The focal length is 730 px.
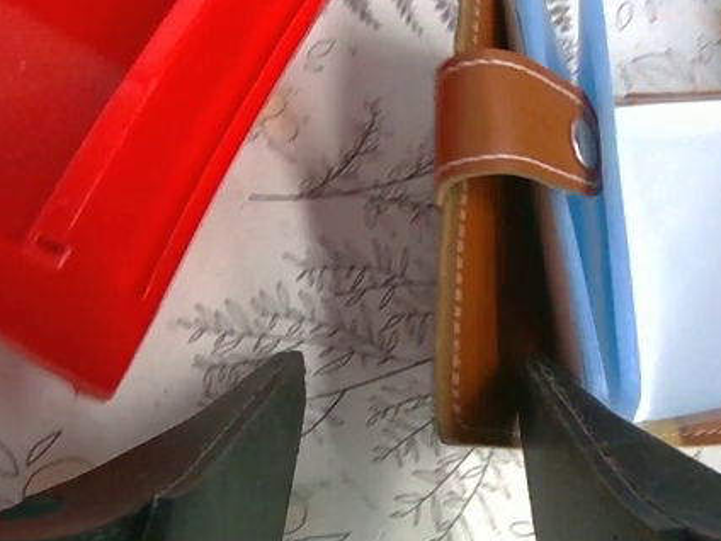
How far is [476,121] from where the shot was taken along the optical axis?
0.126m

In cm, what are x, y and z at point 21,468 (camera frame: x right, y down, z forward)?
(-6.1, 3.6, 13.7)

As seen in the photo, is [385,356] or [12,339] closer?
[12,339]

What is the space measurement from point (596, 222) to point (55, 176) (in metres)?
0.108

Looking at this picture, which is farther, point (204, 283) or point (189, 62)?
point (204, 283)

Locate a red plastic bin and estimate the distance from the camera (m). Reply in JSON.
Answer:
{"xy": [194, 169], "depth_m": 0.129}

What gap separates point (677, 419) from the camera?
0.165 m

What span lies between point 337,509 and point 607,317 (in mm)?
70

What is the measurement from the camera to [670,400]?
167mm

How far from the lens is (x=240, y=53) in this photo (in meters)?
0.135

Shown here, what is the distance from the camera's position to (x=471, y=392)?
0.438 ft

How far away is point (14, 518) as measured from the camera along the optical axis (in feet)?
0.236

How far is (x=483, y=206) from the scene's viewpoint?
0.135 m

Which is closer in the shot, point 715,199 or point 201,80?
point 201,80

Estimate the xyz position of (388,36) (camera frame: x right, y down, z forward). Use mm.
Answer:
(8, -62, 194)

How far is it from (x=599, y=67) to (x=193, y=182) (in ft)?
0.268

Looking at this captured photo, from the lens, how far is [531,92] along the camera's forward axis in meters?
0.130
